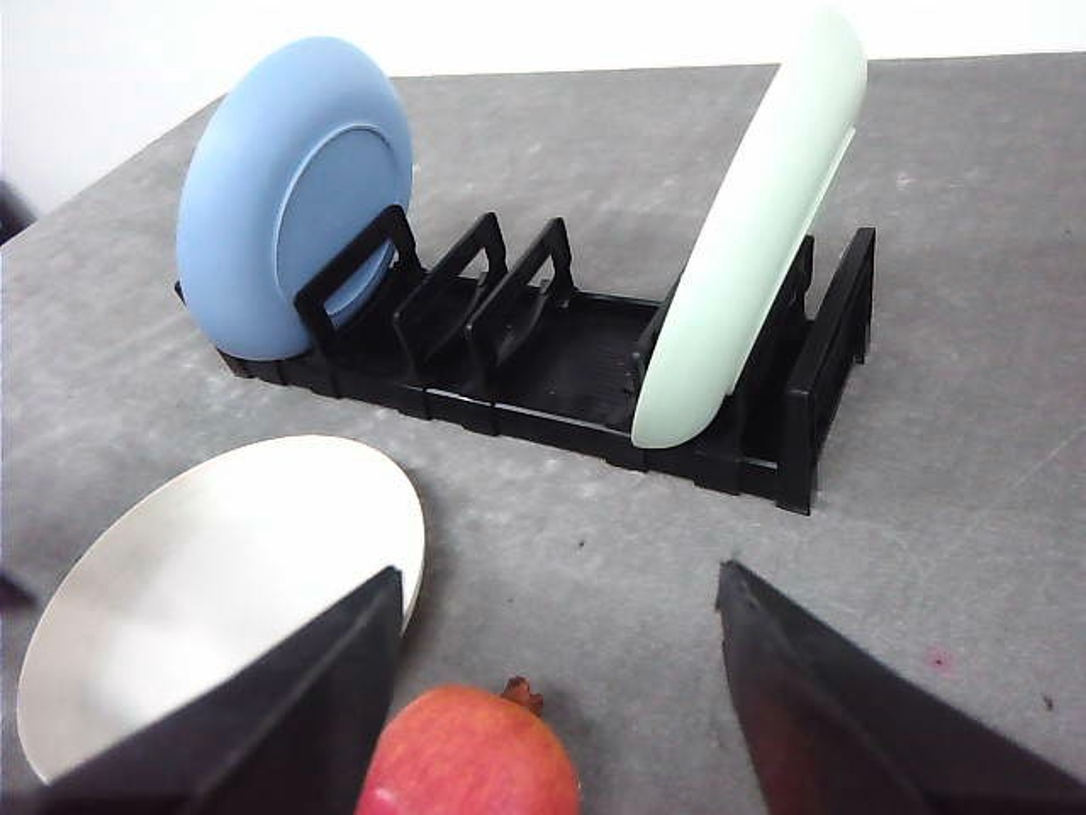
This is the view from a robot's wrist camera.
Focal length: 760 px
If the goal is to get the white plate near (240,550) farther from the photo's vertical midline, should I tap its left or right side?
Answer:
right
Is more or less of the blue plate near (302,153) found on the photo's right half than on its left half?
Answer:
less
